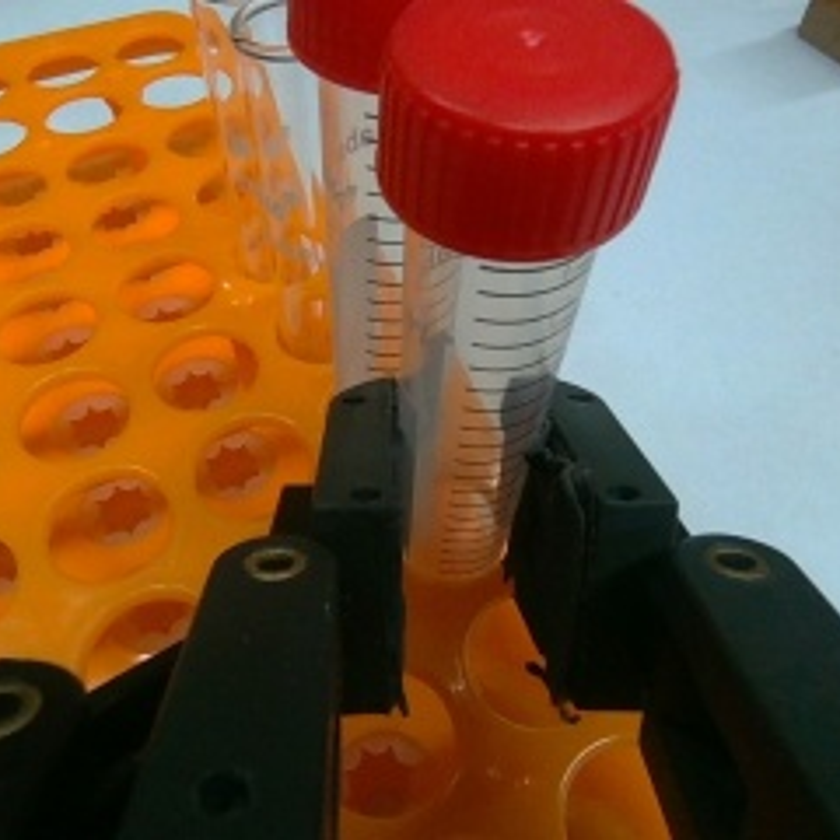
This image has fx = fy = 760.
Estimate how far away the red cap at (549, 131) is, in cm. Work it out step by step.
Real span ≈ 1.7 cm
Edge pixels: (383, 131), (663, 131)
Apparent span = 663 - 383 = 280 px
Depth = focal length · real span / apparent span = 760 · 1.7 / 280 = 4.6 cm
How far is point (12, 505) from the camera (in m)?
0.114
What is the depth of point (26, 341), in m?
0.136
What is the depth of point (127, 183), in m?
0.162
